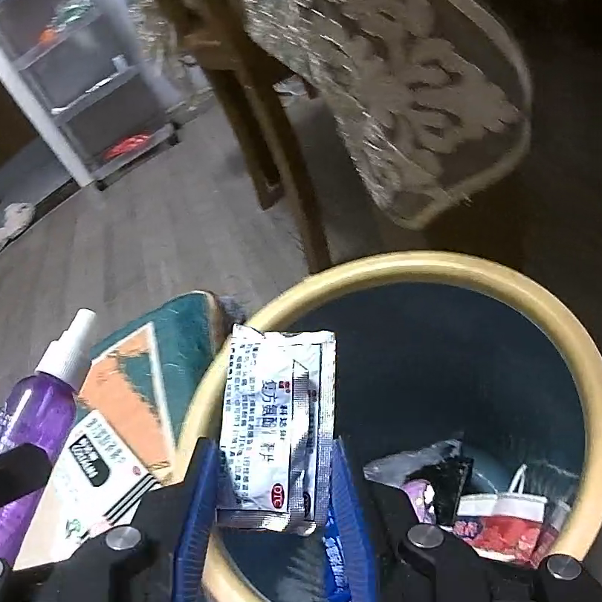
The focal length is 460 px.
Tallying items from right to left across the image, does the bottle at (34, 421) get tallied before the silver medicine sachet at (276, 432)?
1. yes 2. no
2. no
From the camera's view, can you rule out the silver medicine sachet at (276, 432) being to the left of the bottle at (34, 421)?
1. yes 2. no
1. yes
